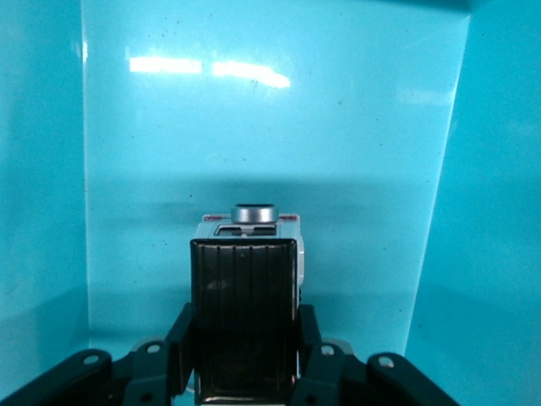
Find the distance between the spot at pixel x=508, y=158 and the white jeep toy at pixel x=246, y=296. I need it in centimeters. 14.3
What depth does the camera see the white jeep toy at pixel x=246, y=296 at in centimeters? 13.3
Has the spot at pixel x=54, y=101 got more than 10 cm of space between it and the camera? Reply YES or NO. YES
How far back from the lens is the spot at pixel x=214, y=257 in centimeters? 13.2
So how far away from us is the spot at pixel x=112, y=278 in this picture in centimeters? 19.9
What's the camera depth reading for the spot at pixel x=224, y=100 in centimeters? 18.6
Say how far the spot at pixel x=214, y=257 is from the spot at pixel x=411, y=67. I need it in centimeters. 16.1
